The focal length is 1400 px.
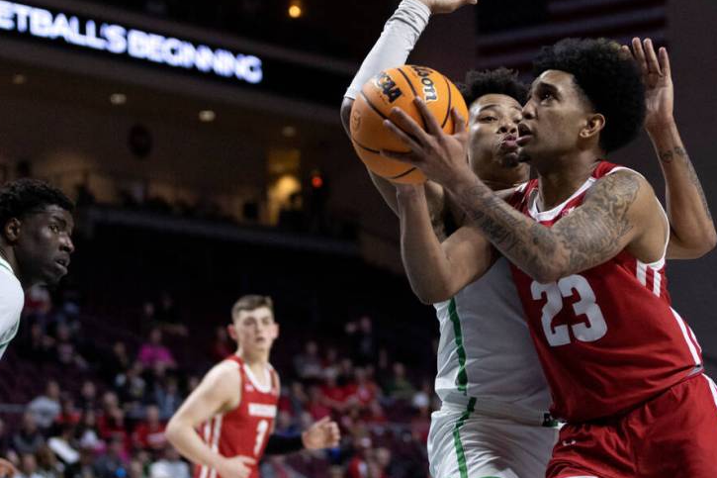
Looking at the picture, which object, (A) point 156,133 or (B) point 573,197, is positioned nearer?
(B) point 573,197

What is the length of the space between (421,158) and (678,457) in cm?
111

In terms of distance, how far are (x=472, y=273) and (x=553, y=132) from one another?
489 mm

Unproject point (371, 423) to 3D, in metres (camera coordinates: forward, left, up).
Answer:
(19.03, -0.17, -2.50)

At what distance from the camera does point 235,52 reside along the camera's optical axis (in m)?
27.1

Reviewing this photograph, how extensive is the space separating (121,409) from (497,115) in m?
12.4

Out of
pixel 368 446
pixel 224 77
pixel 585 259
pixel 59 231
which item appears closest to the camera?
pixel 585 259

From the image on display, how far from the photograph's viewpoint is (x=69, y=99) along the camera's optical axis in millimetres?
28422

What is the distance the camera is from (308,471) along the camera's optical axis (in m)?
17.0

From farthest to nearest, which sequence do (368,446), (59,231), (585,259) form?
(368,446) → (59,231) → (585,259)

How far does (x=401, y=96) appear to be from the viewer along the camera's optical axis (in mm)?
4083

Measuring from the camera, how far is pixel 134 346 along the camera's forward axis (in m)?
20.5

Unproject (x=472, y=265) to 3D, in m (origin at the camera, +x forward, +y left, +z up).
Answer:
(4.22, -0.34, -0.08)

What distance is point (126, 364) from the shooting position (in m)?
18.3

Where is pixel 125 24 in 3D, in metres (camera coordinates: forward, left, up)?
(25.27, 4.18, 3.84)

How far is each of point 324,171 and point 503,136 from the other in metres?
27.6

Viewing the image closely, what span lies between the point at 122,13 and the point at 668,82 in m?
21.5

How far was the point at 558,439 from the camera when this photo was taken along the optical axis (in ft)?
14.0

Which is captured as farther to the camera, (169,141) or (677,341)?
(169,141)

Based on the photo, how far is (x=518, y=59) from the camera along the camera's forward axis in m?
28.2

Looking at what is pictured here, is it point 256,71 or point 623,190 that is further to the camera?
point 256,71

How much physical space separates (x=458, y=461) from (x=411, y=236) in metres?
0.92

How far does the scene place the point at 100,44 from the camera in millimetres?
24835
